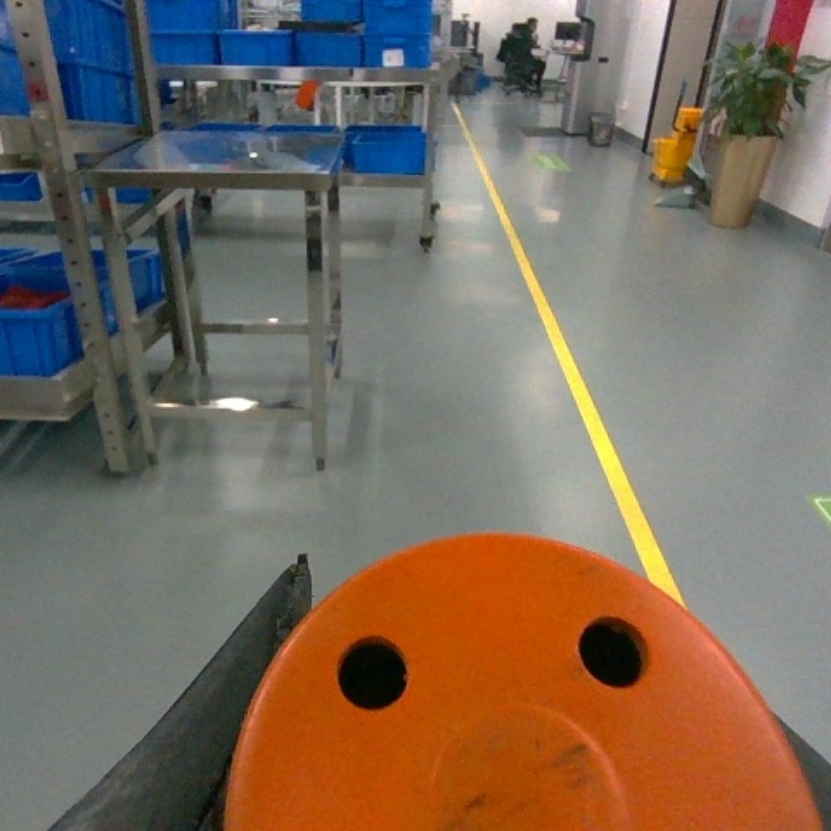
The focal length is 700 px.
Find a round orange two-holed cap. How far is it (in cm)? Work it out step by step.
Position in the image: (521, 695)
Edge pixels: (262, 682), (752, 682)
Apparent size = 752 - 262 = 490 px
True size ~ 5.2 cm
Depth = focal length * true size / apparent size = 700 * 5.2 / 490 = 7.4 cm
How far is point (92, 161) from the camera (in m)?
1.674
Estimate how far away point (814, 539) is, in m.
1.711
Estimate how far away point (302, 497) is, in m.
1.837
